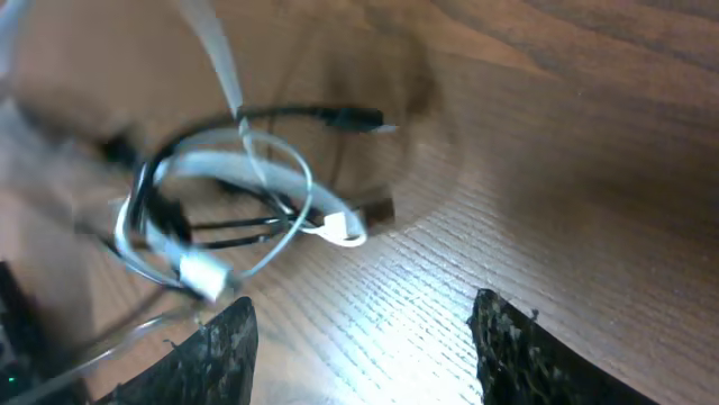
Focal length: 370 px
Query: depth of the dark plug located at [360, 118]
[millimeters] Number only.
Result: 194
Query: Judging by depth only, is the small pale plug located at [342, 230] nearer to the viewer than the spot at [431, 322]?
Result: No
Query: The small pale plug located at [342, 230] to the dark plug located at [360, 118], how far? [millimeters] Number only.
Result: 60
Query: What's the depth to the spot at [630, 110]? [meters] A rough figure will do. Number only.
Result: 0.13
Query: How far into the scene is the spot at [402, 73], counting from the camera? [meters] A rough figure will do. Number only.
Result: 0.18
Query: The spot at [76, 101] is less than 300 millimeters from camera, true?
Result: No
